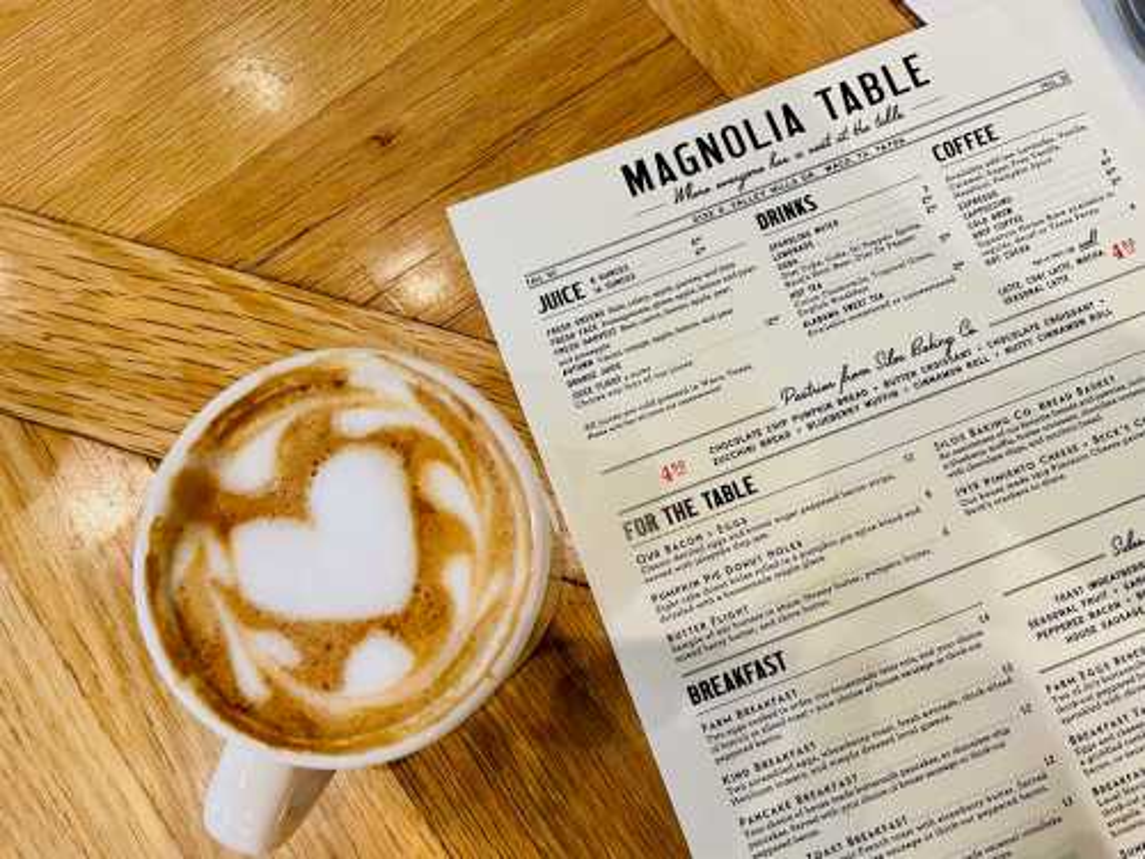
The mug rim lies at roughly 33.2 cm from the camera.
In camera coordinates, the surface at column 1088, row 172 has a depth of 37.7 cm.
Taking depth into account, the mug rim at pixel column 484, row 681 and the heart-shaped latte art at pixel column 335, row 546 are 4.4 cm apart.
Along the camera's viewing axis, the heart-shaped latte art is 34.5 cm out.
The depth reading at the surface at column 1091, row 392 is 36.8 cm.
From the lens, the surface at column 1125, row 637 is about 35.9 cm away.
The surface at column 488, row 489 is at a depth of 34.1 cm.
